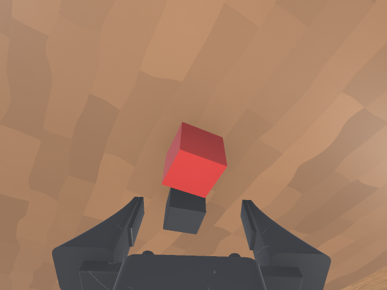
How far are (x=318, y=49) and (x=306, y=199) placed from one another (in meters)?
0.108

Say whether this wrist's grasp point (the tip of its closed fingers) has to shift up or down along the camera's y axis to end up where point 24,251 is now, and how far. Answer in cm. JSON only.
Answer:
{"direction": "down", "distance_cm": 6.0}

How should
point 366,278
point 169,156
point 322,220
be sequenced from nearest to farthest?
point 169,156, point 322,220, point 366,278

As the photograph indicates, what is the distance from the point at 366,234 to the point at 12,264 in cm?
32.6

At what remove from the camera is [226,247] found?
21.4 cm

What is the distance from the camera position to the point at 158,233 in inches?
7.98

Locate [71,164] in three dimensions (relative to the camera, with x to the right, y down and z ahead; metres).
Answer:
(-0.081, 0.013, 0.159)

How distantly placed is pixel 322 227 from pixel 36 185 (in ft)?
0.726

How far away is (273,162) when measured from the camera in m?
0.156

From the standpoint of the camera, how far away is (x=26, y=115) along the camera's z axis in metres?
0.137

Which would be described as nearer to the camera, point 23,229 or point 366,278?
point 23,229

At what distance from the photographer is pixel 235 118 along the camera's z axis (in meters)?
0.137

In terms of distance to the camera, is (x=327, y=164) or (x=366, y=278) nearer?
(x=327, y=164)

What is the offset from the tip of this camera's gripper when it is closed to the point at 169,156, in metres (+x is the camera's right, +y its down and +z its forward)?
(-0.013, -0.032, -0.013)

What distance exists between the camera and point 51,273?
24.6 centimetres

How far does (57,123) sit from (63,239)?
0.402ft

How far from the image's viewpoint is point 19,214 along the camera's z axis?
190mm

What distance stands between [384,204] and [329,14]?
0.493 ft

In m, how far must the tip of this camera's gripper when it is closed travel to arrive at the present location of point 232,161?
0.038

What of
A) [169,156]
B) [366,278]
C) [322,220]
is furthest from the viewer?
[366,278]

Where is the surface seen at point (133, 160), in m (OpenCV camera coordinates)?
(-0.039, 0.010, 0.156)

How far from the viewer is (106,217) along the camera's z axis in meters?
0.190

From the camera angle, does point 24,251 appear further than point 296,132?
Yes

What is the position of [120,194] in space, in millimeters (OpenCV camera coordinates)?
(-53, 36, 175)

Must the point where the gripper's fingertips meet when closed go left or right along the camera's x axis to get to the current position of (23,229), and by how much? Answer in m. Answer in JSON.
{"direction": "left", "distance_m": 0.141}

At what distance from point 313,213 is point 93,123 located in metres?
0.171

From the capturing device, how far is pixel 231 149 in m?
0.150
